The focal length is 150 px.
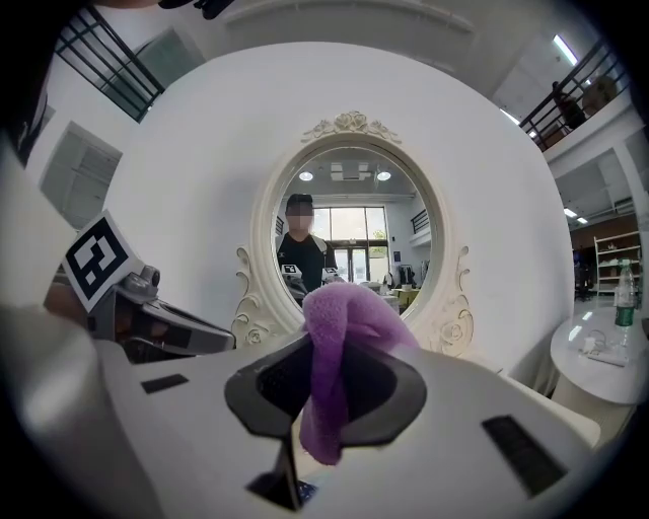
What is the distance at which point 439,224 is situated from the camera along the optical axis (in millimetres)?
342

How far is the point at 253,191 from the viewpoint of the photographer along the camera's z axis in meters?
0.413

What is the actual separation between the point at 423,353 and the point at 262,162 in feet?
1.802

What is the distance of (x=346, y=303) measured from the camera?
0.096 metres

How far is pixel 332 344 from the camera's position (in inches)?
3.35

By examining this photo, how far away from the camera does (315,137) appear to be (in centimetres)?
39.0

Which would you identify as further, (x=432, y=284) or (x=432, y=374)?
(x=432, y=284)

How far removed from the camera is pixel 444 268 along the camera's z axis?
0.323 metres

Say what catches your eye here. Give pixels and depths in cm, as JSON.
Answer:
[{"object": "purple cloth", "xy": [341, 334], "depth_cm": 8.7}]

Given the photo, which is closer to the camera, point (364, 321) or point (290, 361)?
point (290, 361)

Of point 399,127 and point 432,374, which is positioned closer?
point 432,374

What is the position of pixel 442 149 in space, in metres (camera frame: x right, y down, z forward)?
(0.375, -0.352, 0.366)

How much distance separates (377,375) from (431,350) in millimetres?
388

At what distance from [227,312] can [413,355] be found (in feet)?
1.596

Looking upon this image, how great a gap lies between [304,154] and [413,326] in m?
0.551

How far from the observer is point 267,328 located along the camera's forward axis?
1.119ft

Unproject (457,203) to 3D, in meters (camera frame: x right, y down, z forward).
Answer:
(0.366, -0.153, 0.340)

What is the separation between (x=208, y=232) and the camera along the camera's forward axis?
41.0 centimetres
